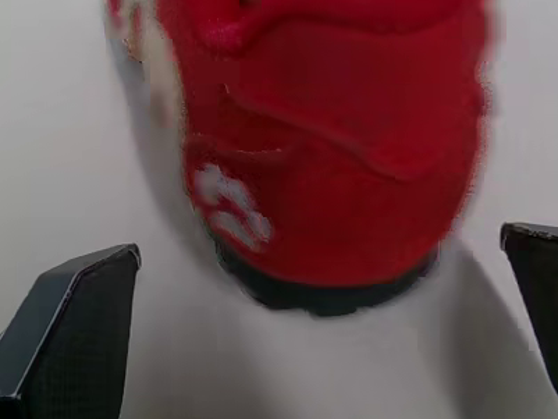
From the camera's viewpoint, the farther of the surface at (464,11) and the surface at (176,414) is the surface at (176,414).
From the lens, the surface at (149,387) is about 0.100m away.
The surface at (112,233) and the surface at (503,389) differ in depth, and the closer of them is the surface at (503,389).
Looking through the camera, the surface at (258,382) is about 0.103m away.
